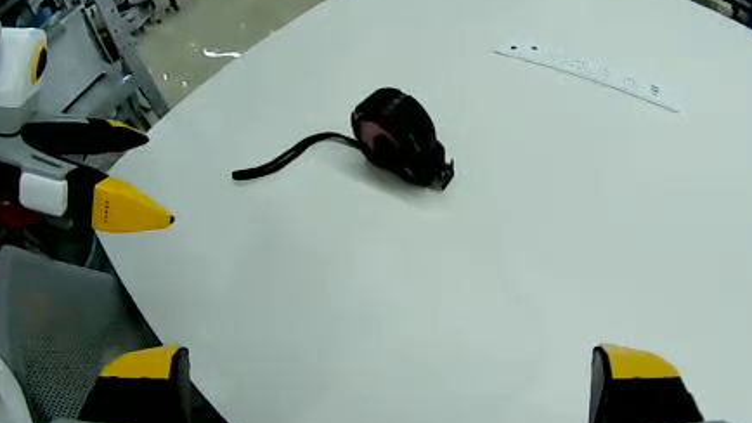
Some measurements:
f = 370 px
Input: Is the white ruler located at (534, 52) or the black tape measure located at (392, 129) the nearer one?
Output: The black tape measure is in front.
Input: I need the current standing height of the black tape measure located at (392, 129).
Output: It's 84 mm tall.
